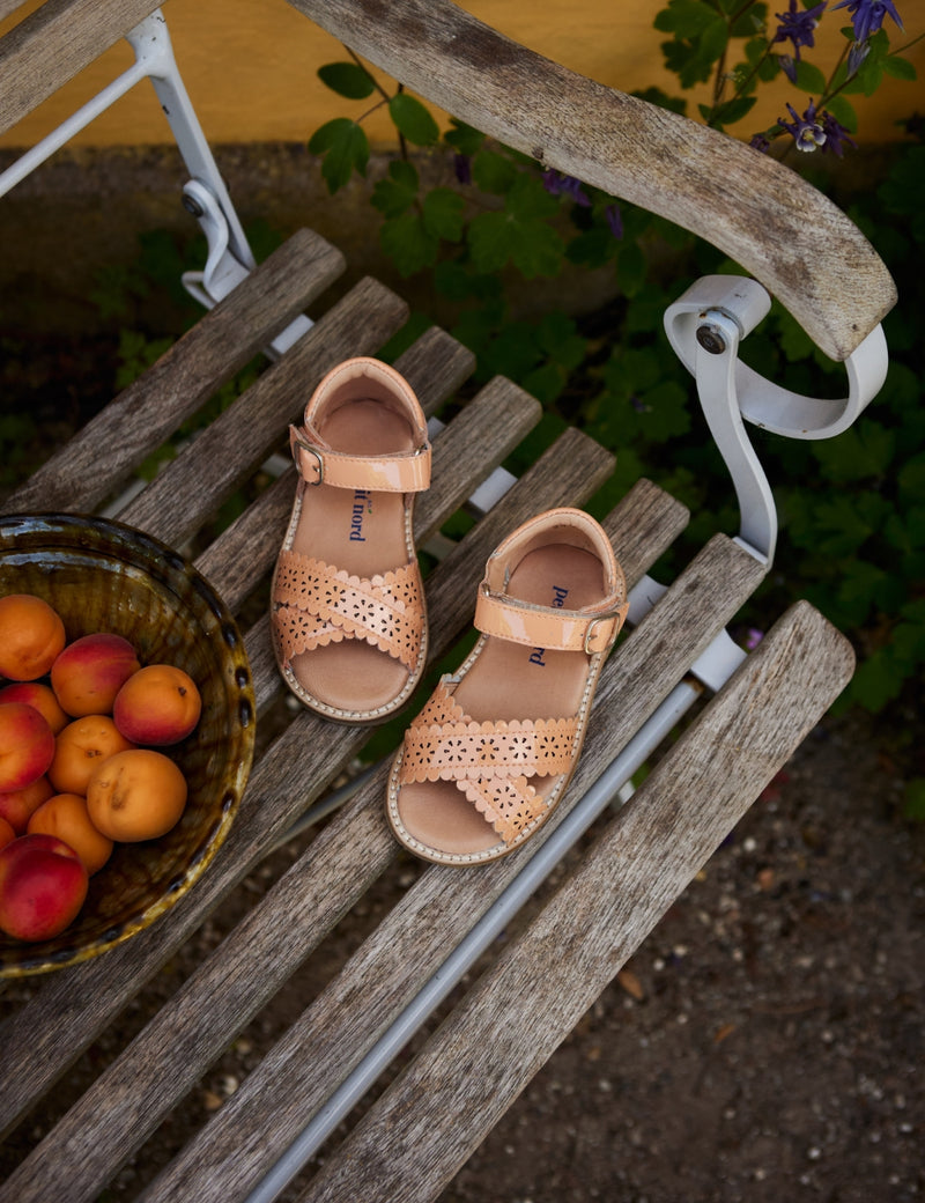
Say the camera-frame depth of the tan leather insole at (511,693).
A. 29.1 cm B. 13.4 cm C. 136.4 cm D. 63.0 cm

D

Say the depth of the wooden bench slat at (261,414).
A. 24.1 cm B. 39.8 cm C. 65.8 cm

C

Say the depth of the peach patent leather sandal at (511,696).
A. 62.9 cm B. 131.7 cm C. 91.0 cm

A

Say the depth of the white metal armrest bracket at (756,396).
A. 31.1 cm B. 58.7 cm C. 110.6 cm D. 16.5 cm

B

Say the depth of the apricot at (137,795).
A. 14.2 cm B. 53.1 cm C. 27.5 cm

B

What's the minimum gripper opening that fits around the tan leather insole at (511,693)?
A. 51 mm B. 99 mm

A

